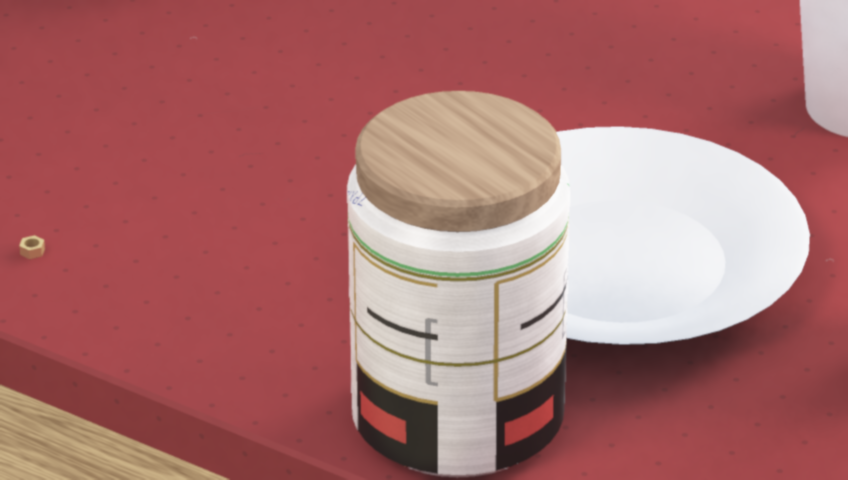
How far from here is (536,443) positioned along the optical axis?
1.421 meters

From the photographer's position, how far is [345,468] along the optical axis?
142.7 centimetres

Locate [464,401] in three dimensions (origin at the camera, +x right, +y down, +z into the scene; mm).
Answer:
(16, 63, 1392)

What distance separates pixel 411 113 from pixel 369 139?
0.080 feet

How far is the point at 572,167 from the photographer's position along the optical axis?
5.183 feet

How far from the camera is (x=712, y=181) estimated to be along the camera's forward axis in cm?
156.9

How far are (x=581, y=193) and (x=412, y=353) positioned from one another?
21.4 cm

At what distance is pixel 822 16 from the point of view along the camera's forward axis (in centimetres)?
158.7

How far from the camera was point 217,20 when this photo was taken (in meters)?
1.705

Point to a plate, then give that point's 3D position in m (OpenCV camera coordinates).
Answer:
(672,236), at (0.108, -0.002, 1.550)

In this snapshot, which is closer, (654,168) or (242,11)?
(654,168)

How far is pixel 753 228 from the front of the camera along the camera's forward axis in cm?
154.2

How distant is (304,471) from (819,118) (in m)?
0.333

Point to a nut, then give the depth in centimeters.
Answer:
(32, 247), 154.4 centimeters

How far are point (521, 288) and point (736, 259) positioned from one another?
0.621 ft

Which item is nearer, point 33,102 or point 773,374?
point 773,374

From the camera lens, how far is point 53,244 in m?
1.555

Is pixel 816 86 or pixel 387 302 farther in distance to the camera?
pixel 816 86

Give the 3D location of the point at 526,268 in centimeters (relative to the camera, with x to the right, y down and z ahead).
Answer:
(3.9, 1.1, 136.6)
